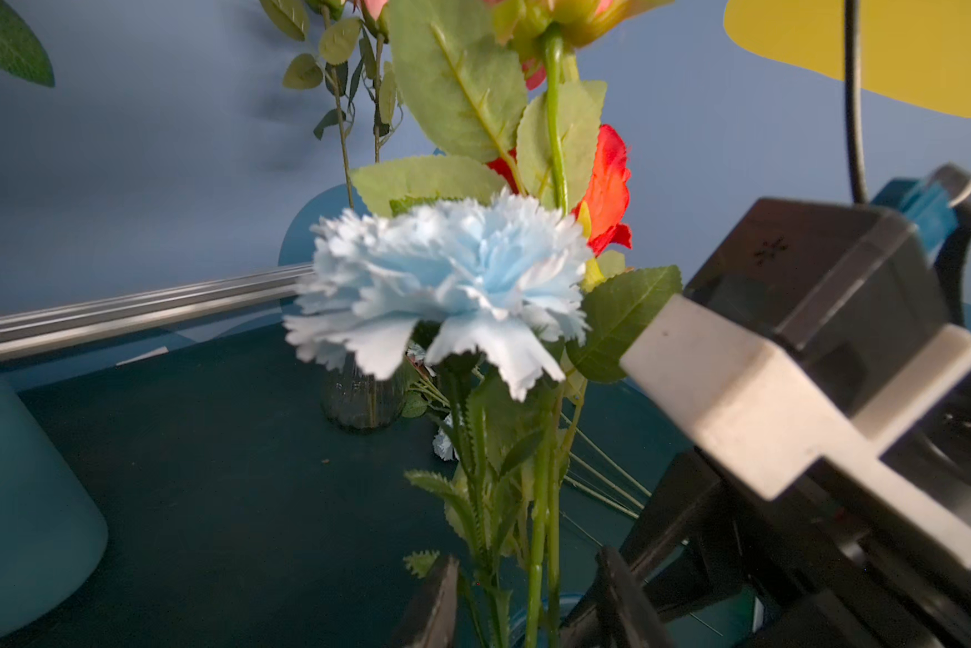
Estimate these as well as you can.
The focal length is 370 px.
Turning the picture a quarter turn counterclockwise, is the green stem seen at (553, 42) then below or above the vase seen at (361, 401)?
Above.
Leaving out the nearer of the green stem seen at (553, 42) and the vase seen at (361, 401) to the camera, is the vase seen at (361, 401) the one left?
Yes.
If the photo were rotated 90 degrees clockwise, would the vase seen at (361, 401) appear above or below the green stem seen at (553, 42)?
Above.
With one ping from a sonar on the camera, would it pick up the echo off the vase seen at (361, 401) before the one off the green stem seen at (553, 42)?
No.
